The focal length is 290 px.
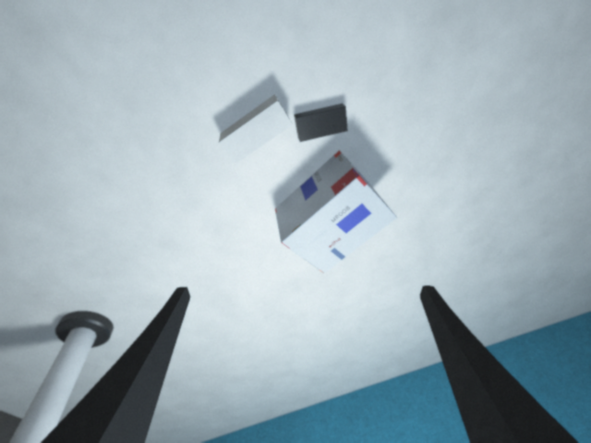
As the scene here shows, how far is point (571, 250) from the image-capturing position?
654 millimetres

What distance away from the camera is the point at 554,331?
2.705 ft

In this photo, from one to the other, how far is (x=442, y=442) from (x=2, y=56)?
1091mm

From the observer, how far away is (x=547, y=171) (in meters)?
0.511

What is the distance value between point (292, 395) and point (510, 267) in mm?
670

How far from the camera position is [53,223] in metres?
0.421

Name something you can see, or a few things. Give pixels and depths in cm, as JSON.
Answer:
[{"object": "block", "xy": [320, 122], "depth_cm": 37.9}, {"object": "box", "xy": [331, 214], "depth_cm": 37.9}]

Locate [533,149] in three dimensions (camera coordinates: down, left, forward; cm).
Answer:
(-12.1, -39.8, 47.9)

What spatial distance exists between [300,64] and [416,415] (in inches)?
35.71

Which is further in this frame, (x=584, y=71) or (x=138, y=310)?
(x=138, y=310)

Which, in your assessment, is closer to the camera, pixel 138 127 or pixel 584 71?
pixel 138 127

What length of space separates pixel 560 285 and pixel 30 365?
1.238 m

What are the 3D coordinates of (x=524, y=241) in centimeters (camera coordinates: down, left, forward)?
(4.2, -49.0, 61.1)

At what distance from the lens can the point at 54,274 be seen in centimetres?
47.1

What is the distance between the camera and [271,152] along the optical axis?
1.351 feet

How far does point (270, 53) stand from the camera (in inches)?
13.47

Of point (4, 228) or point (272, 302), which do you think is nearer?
point (4, 228)

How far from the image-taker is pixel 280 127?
1.164ft
